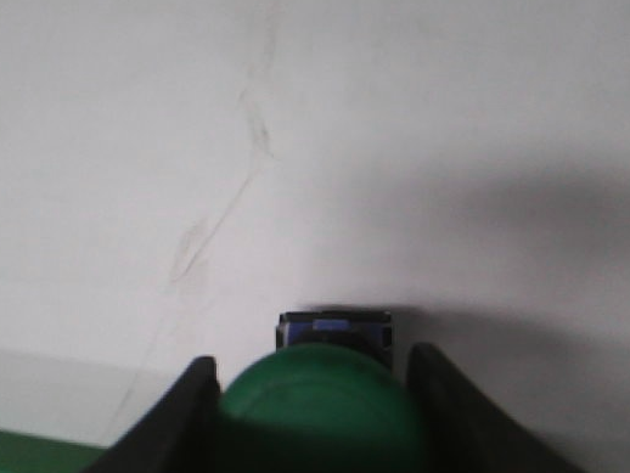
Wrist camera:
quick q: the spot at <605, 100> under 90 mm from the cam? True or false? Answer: false
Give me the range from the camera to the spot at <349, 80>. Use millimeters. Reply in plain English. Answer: Maybe 177 mm.
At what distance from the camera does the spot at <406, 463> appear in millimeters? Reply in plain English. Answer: The spot at <406, 463> sits about 91 mm away.
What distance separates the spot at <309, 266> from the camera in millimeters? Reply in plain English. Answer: I'd say 176 mm.
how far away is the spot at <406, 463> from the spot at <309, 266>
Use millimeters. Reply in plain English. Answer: Just about 90 mm.
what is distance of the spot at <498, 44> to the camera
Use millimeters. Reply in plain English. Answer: I'd estimate 172 mm.
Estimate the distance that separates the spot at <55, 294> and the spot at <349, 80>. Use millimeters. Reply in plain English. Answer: Roughly 111 mm in a straight line.
